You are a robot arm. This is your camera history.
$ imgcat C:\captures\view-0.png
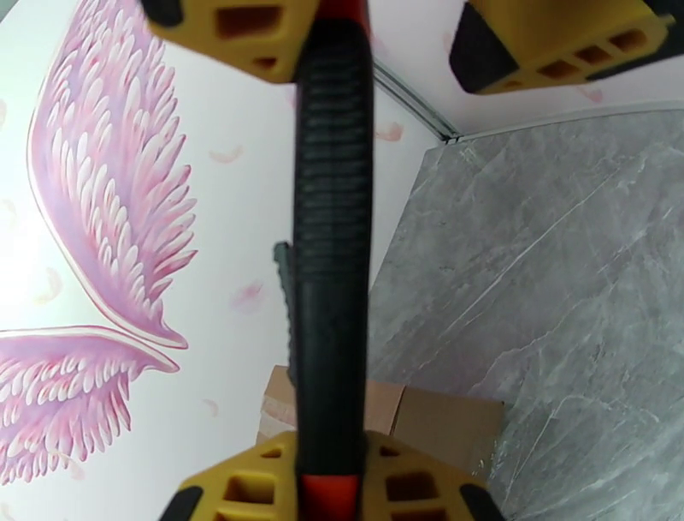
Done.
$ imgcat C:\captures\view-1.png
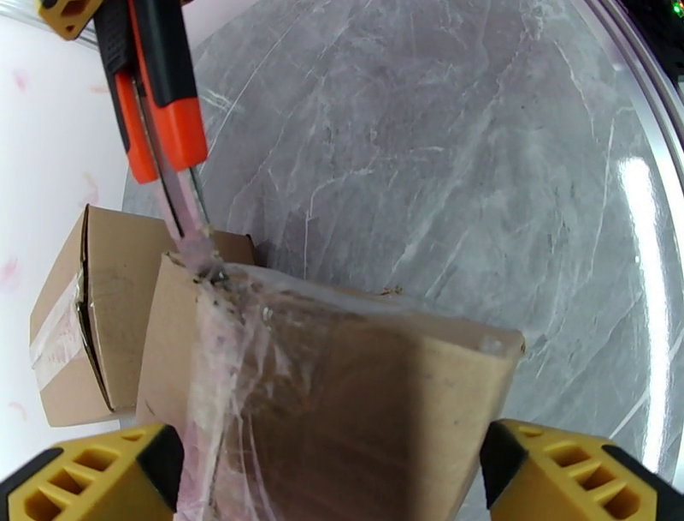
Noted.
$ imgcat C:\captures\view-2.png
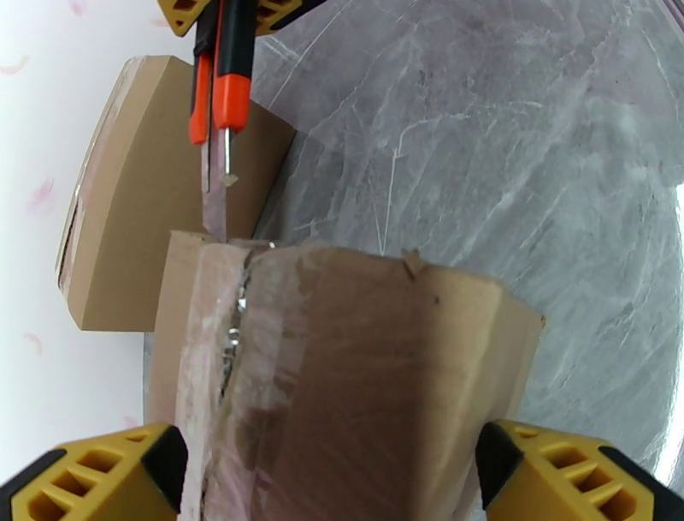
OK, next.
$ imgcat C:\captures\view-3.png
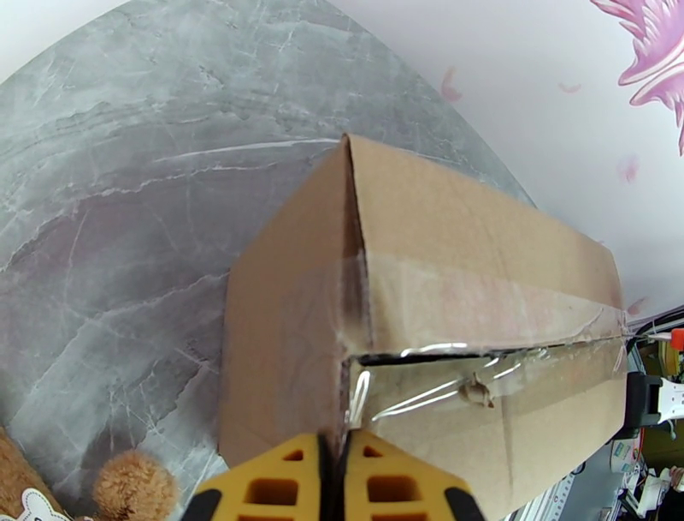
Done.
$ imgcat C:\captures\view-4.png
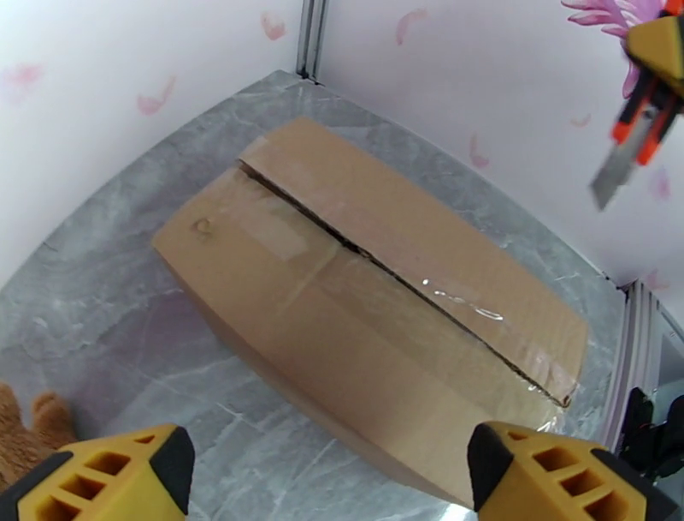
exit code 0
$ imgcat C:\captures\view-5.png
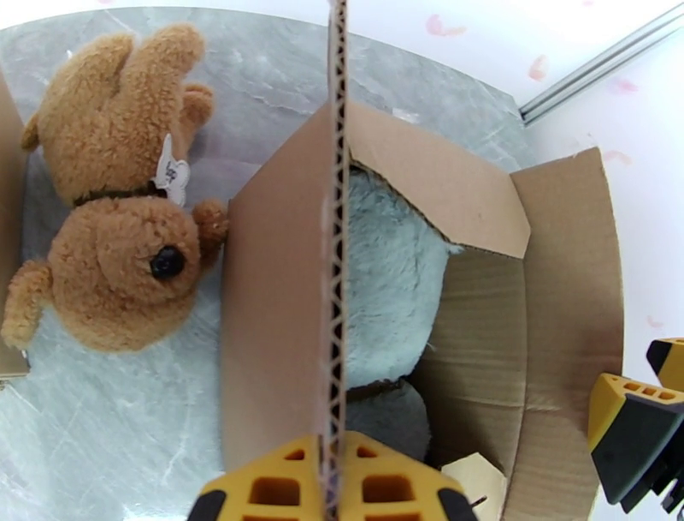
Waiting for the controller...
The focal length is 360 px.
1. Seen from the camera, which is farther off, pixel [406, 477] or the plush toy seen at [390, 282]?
The plush toy seen at [390, 282]
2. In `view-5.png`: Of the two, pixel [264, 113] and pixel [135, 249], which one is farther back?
Pixel [264, 113]
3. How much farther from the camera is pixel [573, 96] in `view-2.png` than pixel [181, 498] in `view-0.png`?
13.6 cm
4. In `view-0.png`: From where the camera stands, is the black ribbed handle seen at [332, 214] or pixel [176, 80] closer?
The black ribbed handle seen at [332, 214]
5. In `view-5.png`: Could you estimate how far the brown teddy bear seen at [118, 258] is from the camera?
17.1 cm
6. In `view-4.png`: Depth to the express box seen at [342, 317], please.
16.0 cm
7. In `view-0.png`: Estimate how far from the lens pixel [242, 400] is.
57.0 cm
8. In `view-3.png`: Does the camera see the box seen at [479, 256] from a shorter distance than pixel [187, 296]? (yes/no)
Yes
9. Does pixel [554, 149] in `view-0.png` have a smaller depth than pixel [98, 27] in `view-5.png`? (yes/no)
No
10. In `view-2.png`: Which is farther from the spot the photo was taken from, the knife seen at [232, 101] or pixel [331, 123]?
Pixel [331, 123]
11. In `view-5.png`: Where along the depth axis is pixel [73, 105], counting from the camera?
17.0 cm
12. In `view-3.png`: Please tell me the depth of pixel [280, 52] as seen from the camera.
32.6 cm
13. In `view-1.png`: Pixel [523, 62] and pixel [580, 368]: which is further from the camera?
Pixel [523, 62]
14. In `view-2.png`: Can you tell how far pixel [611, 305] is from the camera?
16.7 cm
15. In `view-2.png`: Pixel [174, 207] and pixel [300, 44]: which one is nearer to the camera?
Pixel [174, 207]
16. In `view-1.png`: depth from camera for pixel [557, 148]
19.9 cm
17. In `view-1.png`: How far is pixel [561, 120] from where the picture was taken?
19.8 cm
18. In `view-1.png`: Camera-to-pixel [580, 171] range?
18.9 cm
